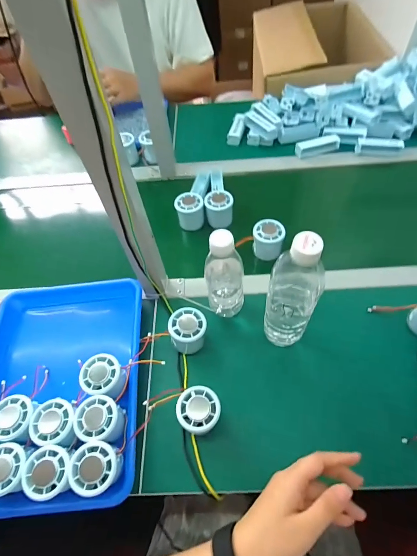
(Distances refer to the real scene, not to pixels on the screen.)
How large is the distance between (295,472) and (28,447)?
334 mm

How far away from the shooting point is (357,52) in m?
1.09

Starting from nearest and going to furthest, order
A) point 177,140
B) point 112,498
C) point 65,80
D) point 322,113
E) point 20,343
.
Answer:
point 65,80 → point 112,498 → point 20,343 → point 322,113 → point 177,140

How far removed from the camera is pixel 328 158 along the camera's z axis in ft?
2.48

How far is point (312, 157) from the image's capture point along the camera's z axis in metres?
0.76

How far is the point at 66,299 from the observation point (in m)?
0.57

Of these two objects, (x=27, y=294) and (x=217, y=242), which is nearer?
(x=217, y=242)

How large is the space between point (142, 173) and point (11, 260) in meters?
0.87

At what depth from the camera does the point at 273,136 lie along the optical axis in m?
0.78

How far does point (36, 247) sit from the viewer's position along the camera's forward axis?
1.39 meters

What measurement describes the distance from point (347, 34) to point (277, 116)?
0.65 metres

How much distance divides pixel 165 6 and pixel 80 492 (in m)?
1.09

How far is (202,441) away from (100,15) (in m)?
1.03

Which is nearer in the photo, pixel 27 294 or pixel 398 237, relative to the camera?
pixel 27 294

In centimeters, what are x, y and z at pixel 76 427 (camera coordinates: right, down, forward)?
(-16.9, 19.4, 39.1)

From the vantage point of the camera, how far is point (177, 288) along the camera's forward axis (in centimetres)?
56.9

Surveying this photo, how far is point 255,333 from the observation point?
53.3 centimetres

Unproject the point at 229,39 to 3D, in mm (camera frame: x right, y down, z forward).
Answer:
(156, -1722, 2290)

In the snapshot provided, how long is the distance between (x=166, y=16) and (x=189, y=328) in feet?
2.91

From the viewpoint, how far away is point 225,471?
472 millimetres

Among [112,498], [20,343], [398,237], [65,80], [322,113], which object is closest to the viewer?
[65,80]

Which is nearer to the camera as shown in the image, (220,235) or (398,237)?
(220,235)

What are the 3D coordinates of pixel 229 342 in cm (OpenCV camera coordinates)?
(3.6, 11.2, 52.0)
